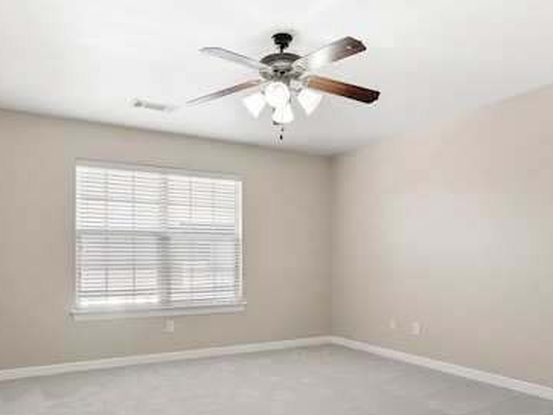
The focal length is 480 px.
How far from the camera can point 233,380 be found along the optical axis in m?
4.23

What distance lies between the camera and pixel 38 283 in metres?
4.48

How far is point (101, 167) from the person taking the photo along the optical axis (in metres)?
4.93

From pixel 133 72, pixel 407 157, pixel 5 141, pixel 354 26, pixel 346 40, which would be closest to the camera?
pixel 346 40

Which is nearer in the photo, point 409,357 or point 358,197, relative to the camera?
point 409,357

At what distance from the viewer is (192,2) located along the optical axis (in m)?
2.72

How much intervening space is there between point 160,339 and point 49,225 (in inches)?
65.0

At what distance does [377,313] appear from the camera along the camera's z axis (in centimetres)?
557

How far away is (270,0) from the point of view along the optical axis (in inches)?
106

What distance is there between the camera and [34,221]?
14.8 feet

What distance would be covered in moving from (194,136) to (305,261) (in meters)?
2.11

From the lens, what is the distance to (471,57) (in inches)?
138

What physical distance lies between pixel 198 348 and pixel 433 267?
2712 millimetres

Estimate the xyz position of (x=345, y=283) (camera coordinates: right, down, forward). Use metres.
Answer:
(0.87, 0.98, 6.08)

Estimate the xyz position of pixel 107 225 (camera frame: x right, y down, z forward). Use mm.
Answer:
(-1773, 191, 4908)

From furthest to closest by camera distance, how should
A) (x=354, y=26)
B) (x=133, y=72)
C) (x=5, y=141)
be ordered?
(x=5, y=141) > (x=133, y=72) > (x=354, y=26)

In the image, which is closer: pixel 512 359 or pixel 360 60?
pixel 360 60

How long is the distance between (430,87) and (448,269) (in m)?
1.81

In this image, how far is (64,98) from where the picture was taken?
4.21m

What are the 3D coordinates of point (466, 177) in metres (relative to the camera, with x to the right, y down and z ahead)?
(1.83, -0.27, 4.72)

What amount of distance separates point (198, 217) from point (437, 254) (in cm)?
264

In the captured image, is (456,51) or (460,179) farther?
(460,179)

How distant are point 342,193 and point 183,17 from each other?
3.78 m
